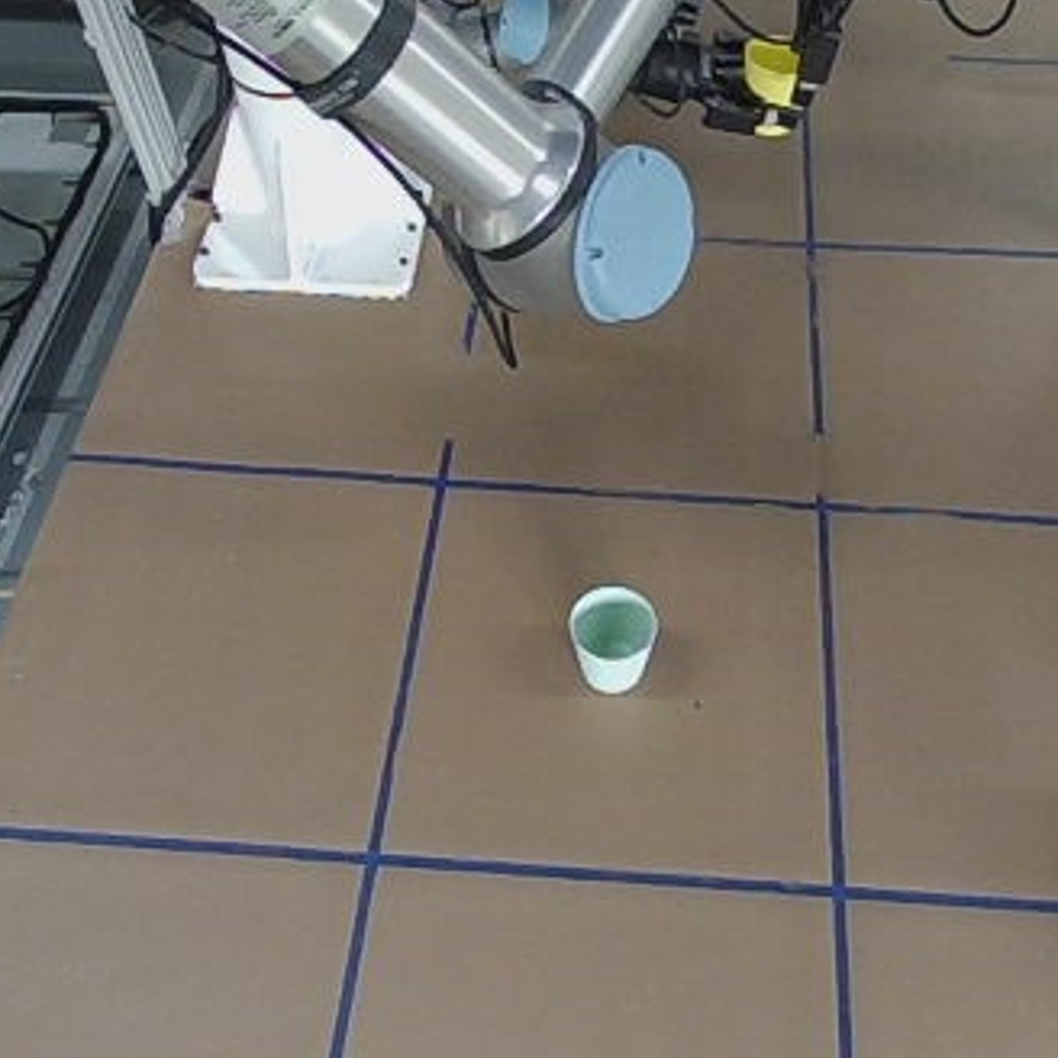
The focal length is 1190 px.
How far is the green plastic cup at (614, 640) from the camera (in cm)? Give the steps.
Actual size ≈ 10.2 cm
Opposite edges: (614, 585), (614, 695)
Size in the image = 695 - 585 = 110 px
Distance from the camera = focal length * actual size / size in the image = 1190 * 10.2 / 110 = 110.3 cm
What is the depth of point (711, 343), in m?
1.369
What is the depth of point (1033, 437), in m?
1.295
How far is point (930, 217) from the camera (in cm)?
149.9
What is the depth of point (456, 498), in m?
1.240
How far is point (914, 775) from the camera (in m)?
1.064
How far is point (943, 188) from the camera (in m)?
1.523
